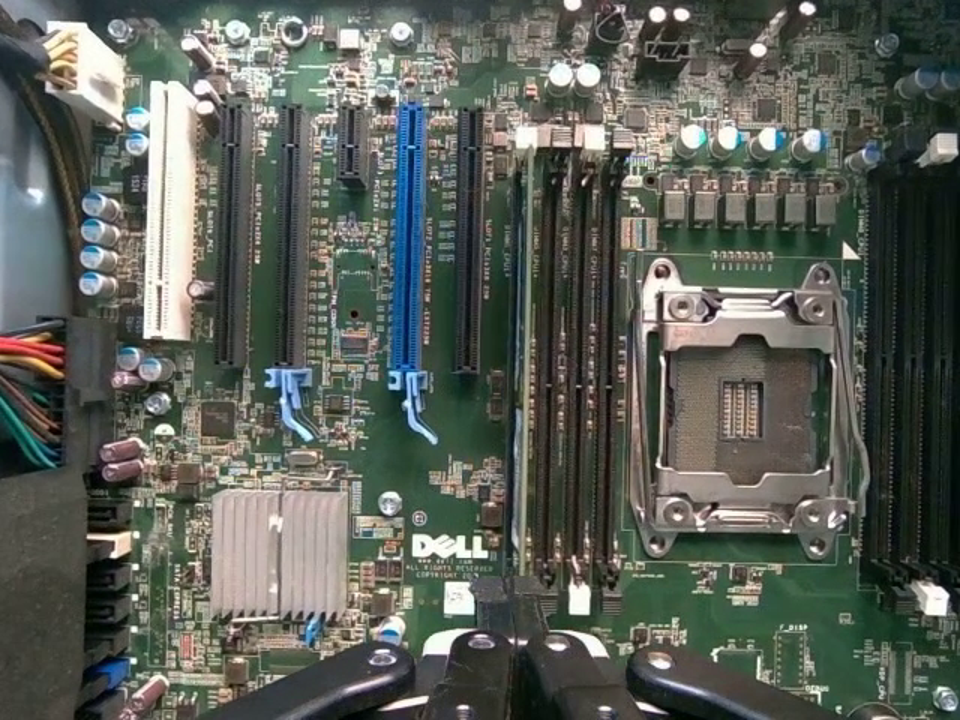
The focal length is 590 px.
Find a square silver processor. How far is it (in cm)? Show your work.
Pixel: (744, 413)
Edge pixels: (741, 533), (745, 288)
Size in pixels = sqrt((745 - 741)^2 + (533 - 288)^2) = 245 px
Physical size: about 8.4 cm
Depth = focal length * physical size / size in pixels = 590 * 8.4 / 245 = 20.2 cm
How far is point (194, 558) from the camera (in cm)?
20.7
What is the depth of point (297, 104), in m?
0.21
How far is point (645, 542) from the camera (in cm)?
20.4
